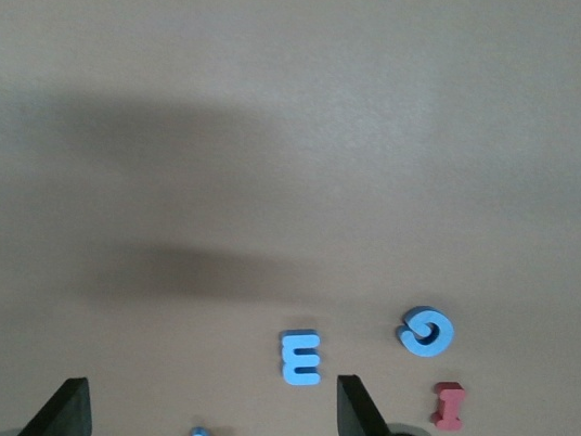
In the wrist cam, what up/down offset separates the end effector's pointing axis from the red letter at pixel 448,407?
About 7.2 centimeters down.
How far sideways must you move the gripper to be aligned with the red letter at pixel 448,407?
Just about 14.9 centimeters to the right.
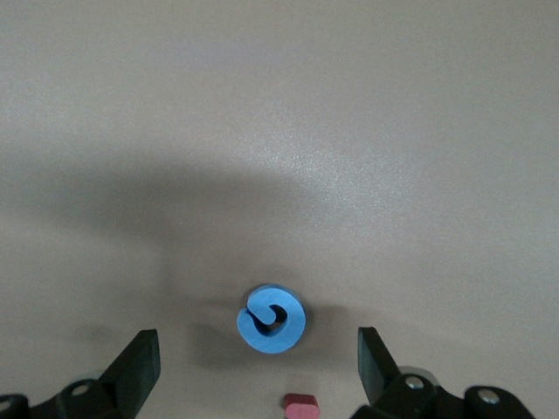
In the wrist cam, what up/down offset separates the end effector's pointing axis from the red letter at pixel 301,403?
About 3.5 centimeters down.
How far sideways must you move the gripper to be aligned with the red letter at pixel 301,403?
Just about 2.1 centimeters to the right.
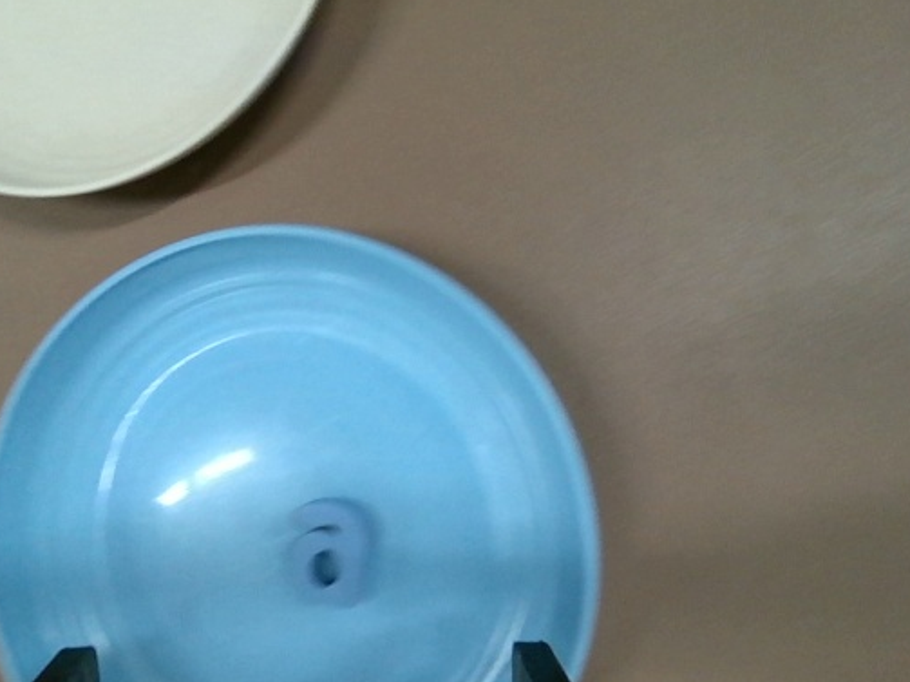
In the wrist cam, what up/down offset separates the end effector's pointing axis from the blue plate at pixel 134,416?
About 4.4 centimeters up.
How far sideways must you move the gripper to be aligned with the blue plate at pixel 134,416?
Just about 6.5 centimeters to the left.
